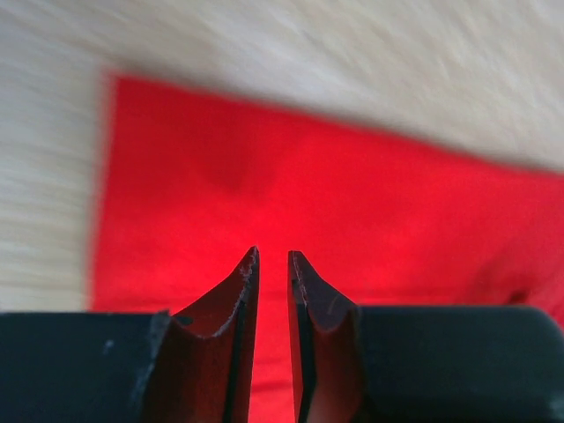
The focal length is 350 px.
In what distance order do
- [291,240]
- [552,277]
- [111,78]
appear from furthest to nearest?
[552,277] > [291,240] > [111,78]

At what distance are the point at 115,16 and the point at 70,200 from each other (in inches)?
3.14

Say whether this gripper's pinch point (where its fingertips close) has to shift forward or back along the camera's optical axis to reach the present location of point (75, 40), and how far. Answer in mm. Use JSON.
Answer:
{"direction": "back", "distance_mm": 27}

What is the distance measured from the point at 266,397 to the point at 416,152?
9.29 inches

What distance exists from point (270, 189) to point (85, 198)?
3.42 inches

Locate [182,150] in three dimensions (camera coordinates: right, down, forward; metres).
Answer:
(-0.045, -0.028, 0.156)

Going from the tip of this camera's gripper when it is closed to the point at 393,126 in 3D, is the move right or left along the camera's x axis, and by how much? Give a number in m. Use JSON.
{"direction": "right", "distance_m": 0.063}

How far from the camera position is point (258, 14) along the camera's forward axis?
0.449ft

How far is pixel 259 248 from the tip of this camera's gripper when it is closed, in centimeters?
5.3

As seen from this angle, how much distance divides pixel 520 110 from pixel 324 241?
0.479 ft

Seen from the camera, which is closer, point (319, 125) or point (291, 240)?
point (319, 125)

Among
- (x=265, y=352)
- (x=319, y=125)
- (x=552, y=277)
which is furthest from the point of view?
(x=552, y=277)

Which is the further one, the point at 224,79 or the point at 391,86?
the point at 391,86

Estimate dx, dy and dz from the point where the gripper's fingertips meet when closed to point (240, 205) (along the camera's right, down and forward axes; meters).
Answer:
(-0.019, -0.022, 0.032)

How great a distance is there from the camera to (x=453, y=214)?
0.795 ft

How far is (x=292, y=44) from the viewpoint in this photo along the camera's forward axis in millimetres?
147

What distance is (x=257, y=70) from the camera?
14.9 centimetres

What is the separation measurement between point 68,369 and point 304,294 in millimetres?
68

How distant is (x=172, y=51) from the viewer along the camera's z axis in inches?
5.29

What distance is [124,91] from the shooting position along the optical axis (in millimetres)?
137

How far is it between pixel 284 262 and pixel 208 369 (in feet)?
0.537

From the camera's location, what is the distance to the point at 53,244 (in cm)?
16.2

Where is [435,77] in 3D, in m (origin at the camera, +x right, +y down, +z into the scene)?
(0.080, -0.071, 0.179)

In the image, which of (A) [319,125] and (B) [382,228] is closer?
(A) [319,125]

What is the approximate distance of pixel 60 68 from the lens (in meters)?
0.126

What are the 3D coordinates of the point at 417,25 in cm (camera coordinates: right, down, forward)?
(6.3, -8.8, 16.0)

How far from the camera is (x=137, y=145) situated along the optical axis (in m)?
0.149
